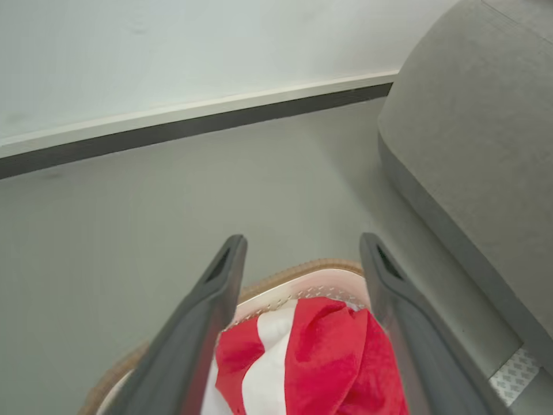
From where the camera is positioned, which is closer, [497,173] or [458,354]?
[458,354]

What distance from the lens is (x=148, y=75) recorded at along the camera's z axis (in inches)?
18.18

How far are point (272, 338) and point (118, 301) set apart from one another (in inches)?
9.84

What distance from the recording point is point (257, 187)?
52.5 centimetres

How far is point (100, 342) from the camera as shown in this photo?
0.355 meters

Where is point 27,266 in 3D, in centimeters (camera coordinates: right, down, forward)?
(-35.0, 8.2, 40.1)

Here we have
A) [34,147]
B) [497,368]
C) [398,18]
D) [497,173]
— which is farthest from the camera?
[398,18]

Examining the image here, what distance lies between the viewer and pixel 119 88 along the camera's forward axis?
0.458 metres

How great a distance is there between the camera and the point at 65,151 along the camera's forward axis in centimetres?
49.2

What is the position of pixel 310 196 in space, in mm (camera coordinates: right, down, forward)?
(65, -21, 525)

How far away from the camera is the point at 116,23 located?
1.285ft

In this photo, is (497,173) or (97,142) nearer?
(497,173)

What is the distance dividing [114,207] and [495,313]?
0.644 m

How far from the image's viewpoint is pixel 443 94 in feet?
1.144

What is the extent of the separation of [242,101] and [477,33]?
1.290ft

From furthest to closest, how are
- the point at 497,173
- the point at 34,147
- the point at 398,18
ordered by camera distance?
the point at 398,18, the point at 34,147, the point at 497,173

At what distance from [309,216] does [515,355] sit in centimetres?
39.0

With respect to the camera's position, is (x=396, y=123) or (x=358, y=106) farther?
(x=358, y=106)

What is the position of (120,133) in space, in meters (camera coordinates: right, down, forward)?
(-0.274, -0.130, 0.513)

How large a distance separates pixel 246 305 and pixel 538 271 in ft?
1.095

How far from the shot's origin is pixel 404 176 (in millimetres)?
453

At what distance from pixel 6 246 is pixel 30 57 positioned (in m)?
0.265

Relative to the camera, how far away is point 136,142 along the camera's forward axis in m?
0.540
